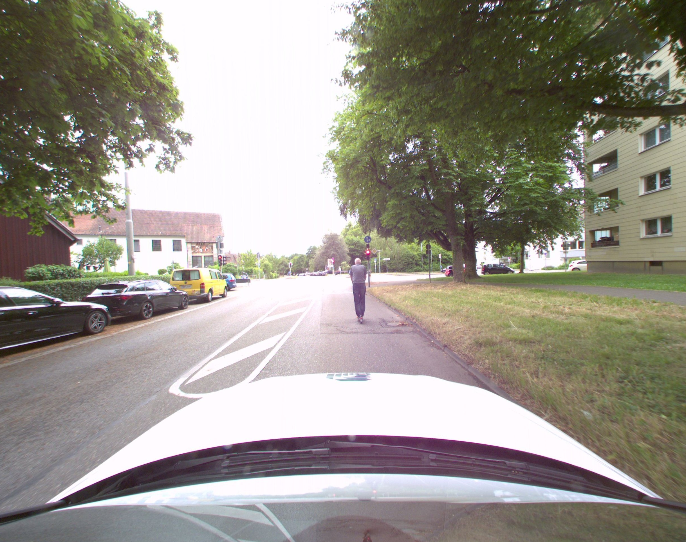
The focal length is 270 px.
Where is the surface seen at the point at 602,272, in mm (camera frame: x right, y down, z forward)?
(17684, 85, 18507)

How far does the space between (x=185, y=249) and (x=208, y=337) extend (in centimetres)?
5350

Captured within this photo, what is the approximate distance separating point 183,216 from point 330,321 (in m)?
59.4

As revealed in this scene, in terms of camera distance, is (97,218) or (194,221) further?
(194,221)

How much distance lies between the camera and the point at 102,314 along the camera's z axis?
7861 mm

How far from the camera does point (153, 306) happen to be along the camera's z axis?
34.7ft

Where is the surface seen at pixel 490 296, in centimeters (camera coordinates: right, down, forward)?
(522, 88, 964)

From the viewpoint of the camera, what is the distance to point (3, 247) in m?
13.8

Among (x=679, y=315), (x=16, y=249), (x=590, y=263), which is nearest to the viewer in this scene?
(x=679, y=315)

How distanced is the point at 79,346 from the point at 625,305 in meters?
13.3

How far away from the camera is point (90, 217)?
9902 millimetres

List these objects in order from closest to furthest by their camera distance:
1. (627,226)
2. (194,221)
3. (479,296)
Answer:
1. (479,296)
2. (627,226)
3. (194,221)

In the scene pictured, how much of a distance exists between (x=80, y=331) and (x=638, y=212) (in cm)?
2785

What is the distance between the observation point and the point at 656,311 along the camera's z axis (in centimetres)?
607

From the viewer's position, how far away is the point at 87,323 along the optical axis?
743 centimetres

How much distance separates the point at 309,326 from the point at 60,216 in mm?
9607

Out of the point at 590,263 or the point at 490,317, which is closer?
the point at 490,317

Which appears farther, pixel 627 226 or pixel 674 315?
pixel 627 226

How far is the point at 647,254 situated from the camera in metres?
16.6

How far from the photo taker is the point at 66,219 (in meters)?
9.34

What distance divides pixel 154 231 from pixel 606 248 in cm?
6229

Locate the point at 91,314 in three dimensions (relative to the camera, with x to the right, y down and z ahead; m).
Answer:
(-6.89, 1.18, 7.53)

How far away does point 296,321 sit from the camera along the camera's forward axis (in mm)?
8474
